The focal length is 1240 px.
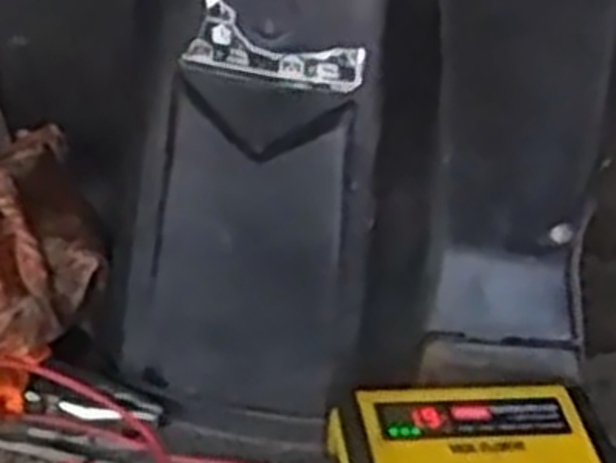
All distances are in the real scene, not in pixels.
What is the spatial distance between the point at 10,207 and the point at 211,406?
0.14 m

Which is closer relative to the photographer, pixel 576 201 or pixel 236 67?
pixel 236 67

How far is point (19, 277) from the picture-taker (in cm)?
59.7

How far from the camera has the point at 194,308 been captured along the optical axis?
590 mm

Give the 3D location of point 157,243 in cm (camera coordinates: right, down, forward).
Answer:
(-7.0, 0.5, 58.4)

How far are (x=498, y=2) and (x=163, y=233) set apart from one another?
0.19m

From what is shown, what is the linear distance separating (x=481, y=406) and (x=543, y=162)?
0.13 metres

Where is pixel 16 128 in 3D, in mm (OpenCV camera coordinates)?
(-157, -56, 675)

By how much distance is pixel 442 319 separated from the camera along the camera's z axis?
0.66m

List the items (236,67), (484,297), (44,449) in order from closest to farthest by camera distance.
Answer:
(236,67)
(44,449)
(484,297)

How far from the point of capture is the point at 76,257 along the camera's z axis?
61.5 centimetres

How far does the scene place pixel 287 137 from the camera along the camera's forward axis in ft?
1.78

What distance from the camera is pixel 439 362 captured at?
2.172ft

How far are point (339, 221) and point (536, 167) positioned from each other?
0.391 ft

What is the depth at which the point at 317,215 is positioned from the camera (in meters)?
0.56

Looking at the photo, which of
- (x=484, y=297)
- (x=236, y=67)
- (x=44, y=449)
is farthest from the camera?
(x=484, y=297)

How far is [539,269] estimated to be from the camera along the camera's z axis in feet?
2.17

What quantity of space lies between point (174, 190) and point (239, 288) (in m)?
0.05

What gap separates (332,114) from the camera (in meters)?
0.54

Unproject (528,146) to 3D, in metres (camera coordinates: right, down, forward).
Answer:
(0.109, -0.042, 0.607)

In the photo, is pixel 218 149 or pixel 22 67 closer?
pixel 218 149

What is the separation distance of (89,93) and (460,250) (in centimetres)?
21.2

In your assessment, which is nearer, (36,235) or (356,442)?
(356,442)
